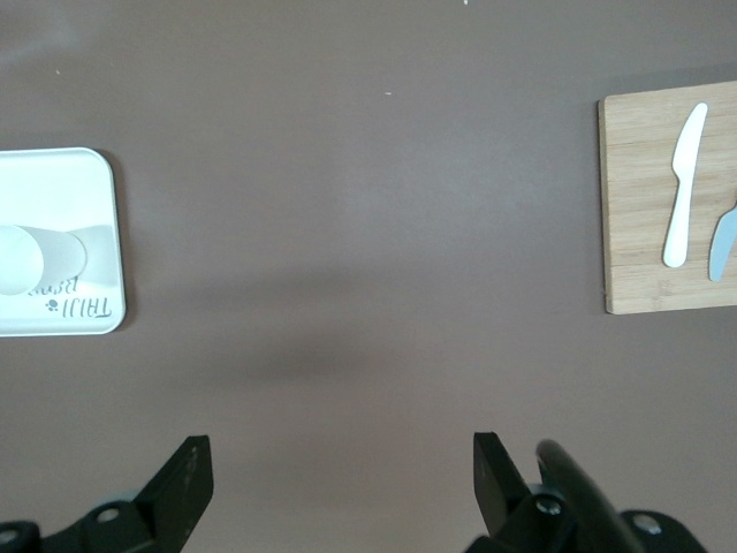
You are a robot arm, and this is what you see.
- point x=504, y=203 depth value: 503 millimetres
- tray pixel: x=82, y=196
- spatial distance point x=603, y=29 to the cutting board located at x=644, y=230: 223 millimetres
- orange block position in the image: not in frame
